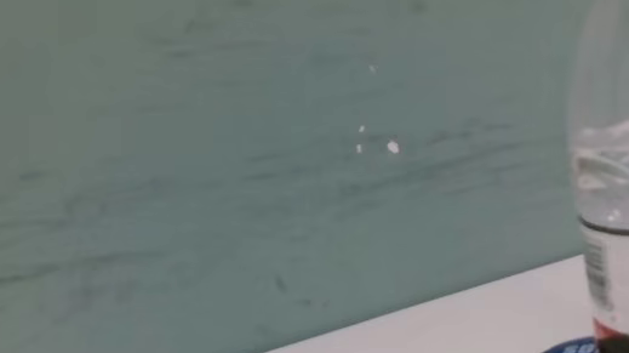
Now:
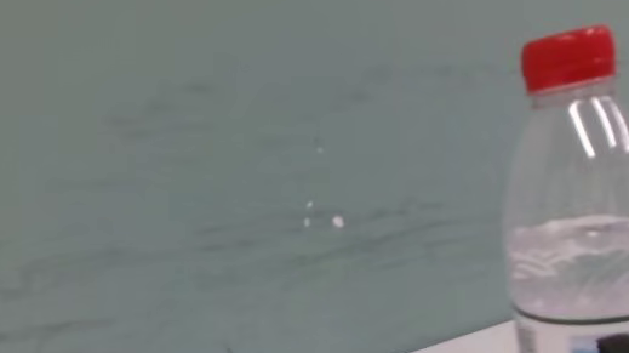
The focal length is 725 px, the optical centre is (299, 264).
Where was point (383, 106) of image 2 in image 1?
[443, 17]
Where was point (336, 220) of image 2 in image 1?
[391, 145]
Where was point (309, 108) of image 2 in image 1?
[361, 23]
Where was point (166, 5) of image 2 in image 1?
out of view
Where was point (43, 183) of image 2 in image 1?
[82, 113]
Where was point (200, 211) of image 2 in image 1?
[246, 139]
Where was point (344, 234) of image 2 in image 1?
[400, 161]
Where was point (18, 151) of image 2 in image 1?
[56, 79]
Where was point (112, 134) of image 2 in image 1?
[150, 58]
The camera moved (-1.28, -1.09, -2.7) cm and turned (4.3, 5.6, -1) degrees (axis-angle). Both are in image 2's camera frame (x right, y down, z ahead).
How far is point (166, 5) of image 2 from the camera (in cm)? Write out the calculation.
Same point in image 1: out of view, so can't triangulate
Estimated depth ≈ 49.9 cm
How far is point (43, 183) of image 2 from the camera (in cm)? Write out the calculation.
Same point in image 1: (82, 113)
Lens distortion: small
Without the rotation = (82, 113) rotated by (-4.3, -5.6, 1) degrees = (8, 160)
Disparity in x = 8 - 43 = -35 px
Pixels from centre = 8 - 299 = -291 px
Depth = (focal length × move right - pixels from centre × move ahead) / disparity = (725 × (-1.28) - (-291) × (-2.7)) / (-35) = (-928 - 785.7) / (-35) = -1713.7 / (-35) = 49.0 cm
